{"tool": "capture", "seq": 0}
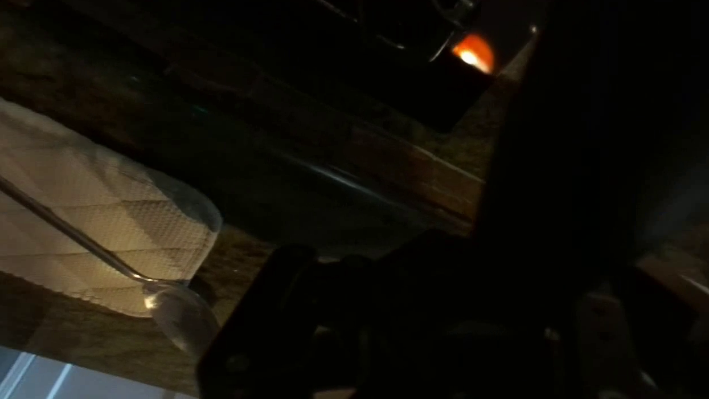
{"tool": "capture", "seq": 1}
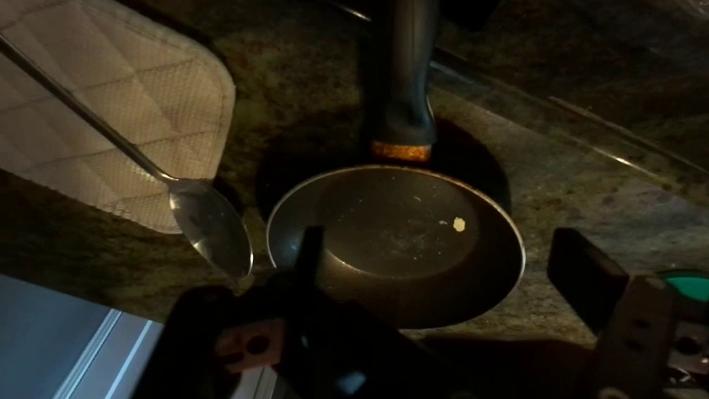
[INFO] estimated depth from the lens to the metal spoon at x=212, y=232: 14.0 inches
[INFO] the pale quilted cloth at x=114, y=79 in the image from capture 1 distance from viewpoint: 10.9 inches
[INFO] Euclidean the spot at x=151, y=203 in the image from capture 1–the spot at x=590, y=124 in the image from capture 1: 13.5 inches
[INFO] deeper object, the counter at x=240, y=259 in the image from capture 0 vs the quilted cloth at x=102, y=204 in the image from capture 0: the counter
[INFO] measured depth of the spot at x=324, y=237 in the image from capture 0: 12.0 inches
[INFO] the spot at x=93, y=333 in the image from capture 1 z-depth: 57.1 inches
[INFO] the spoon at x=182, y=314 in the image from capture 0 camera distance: 14.1 inches
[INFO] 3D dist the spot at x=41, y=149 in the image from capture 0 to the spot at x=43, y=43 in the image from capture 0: 2.5 inches
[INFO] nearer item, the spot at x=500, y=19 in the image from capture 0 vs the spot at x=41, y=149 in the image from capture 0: the spot at x=41, y=149 in the image from capture 0
